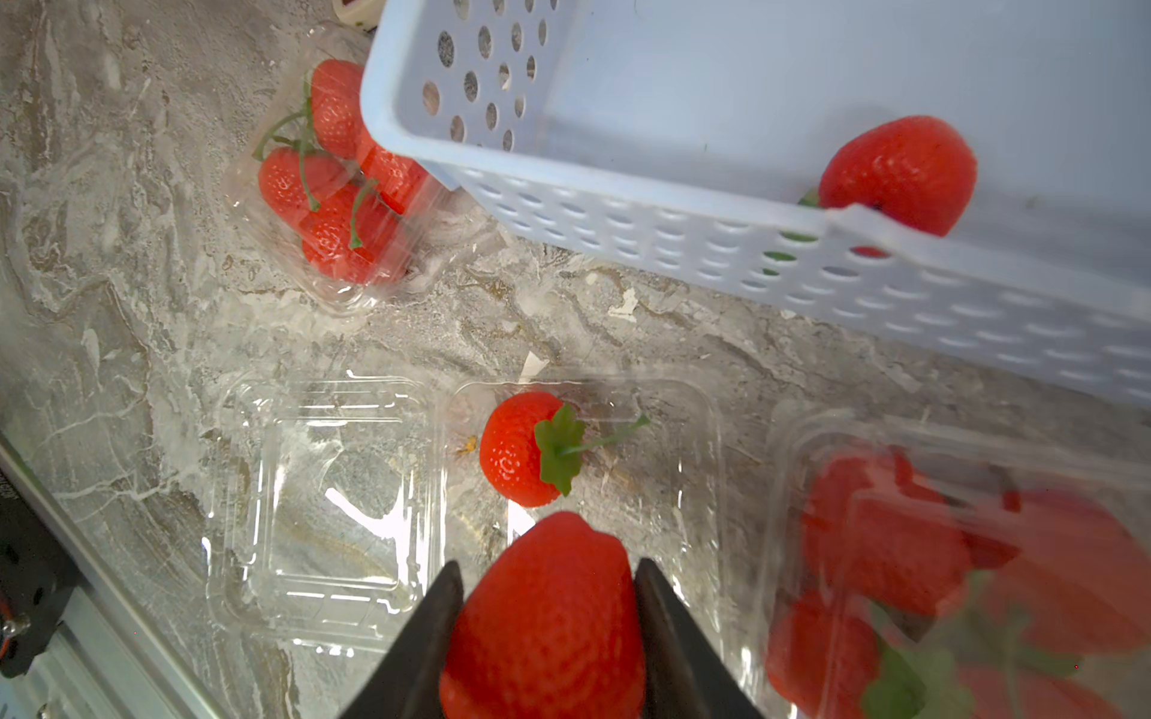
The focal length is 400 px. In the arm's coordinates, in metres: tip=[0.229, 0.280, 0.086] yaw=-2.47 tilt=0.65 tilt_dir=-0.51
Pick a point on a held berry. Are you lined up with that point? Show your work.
Held berry: at (547, 615)
Where the gripper would land if it went straight down: (555, 584)
Gap right in the picture ≈ 0.004 m
Gap up in the picture ≈ 0.003 m
Picture right, in the arm's axes = (cos(yaw), sin(yaw)) = (cos(-2.47), sin(-2.47)) = (-0.783, -0.622)
Picture up, in the arm's axes = (-sin(yaw), cos(yaw)) = (0.622, -0.783)
Move = gap right × picture right + gap up × picture up = 0.004 × (-0.783, -0.622) + 0.003 × (0.622, -0.783) = (-0.001, -0.005) m
Goal = tip + move = (0.229, 0.280) + (-0.001, -0.005) = (0.228, 0.275) m
Length of the move = √((-0.001)² + (-0.005)²) = 0.005 m
Lined up (within 0.02 m)? 0.005 < 0.02, so yes
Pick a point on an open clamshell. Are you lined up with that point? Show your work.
Open clamshell: at (319, 510)
Where the gripper would land if it went straight down: (555, 584)
Gap right in the picture ≈ -0.146 m
Gap up in the picture ≈ -0.010 m (measured in the arm's xy plane; from this camera angle, the point appears above the landing spot)
Picture right, in the arm's axes = (cos(yaw), sin(yaw)) = (cos(-2.47), sin(-2.47)) = (-0.783, -0.622)
Picture up, in the arm's axes = (-sin(yaw), cos(yaw)) = (0.622, -0.783)
Move = gap right × picture right + gap up × picture up = -0.146 × (-0.783, -0.622) + (-0.010) × (0.622, -0.783) = (0.108, 0.099) m
Goal = tip + move = (0.229, 0.280) + (0.108, 0.099) = (0.337, 0.379) m
Length of the move = √(0.108² + 0.099²) = 0.147 m
Lined up (within 0.02 m)? 0.147 ≥ 0.02, so no
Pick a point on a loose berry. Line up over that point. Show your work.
Loose berry: at (529, 447)
Where the gripper would land if it went straight down: (555, 584)
Gap right in the picture ≈ -0.023 m
Gap up in the picture ≈ 0.026 m
Picture right, in the arm's axes = (cos(yaw), sin(yaw)) = (cos(-2.47), sin(-2.47)) = (-0.783, -0.622)
Picture up, in the arm's axes = (-sin(yaw), cos(yaw)) = (0.622, -0.783)
Move = gap right × picture right + gap up × picture up = -0.023 × (-0.783, -0.622) + 0.026 × (0.622, -0.783) = (0.034, -0.006) m
Goal = tip + move = (0.229, 0.280) + (0.034, -0.006) = (0.263, 0.274) m
Length of the move = √(0.034² + (-0.006)²) = 0.035 m
Lined up before the move (within 0.02 m)? 0.035 ≥ 0.02, so no
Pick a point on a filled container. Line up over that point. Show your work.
Filled container: at (343, 187)
Where the gripper would land if it went straight down: (555, 584)
Gap right in the picture ≈ -0.106 m
Gap up in the picture ≈ 0.127 m
Picture right, in the arm's axes = (cos(yaw), sin(yaw)) = (cos(-2.47), sin(-2.47)) = (-0.783, -0.622)
Picture up, in the arm's axes = (-sin(yaw), cos(yaw)) = (0.622, -0.783)
Move = gap right × picture right + gap up × picture up = -0.106 × (-0.783, -0.622) + 0.127 × (0.622, -0.783) = (0.162, -0.034) m
Goal = tip + move = (0.229, 0.280) + (0.162, -0.034) = (0.391, 0.246) m
Length of the move = √(0.162² + (-0.034)²) = 0.166 m
Lined up before the move (within 0.02 m)? 0.166 ≥ 0.02, so no
